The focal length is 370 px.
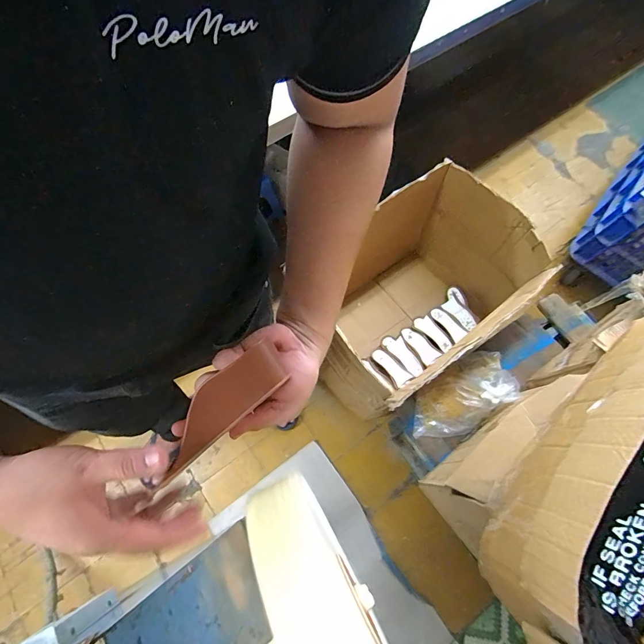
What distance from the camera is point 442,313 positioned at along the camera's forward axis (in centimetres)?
139.4

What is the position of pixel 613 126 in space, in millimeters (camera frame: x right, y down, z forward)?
(1415, -947, 1780)

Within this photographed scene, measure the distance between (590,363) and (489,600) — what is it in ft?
2.548

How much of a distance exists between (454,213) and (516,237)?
0.210 m

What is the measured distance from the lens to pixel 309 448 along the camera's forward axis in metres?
1.271

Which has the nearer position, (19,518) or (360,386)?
(19,518)

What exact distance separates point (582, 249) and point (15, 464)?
1.631m

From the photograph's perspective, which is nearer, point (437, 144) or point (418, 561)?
point (418, 561)

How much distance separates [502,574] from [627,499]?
21.6 cm

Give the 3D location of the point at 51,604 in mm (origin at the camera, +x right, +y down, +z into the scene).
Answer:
(-729, 761, 988)

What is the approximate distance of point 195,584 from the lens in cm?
68.2

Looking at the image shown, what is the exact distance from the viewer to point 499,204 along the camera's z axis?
3.415 ft

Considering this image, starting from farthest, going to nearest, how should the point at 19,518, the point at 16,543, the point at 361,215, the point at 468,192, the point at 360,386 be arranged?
the point at 16,543 > the point at 468,192 > the point at 360,386 > the point at 361,215 > the point at 19,518

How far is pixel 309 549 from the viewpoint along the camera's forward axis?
31.3 cm

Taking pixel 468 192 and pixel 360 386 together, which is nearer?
pixel 360 386

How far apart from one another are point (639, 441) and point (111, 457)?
0.490 metres

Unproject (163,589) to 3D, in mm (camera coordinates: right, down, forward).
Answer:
(-250, 423, 580)

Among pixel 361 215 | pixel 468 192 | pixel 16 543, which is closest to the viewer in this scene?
pixel 361 215

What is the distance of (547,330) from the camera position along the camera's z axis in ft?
3.742

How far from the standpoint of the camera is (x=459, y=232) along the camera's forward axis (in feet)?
3.975

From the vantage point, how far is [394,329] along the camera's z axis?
4.585 feet

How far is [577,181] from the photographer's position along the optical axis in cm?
164.1

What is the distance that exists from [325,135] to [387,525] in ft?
4.294
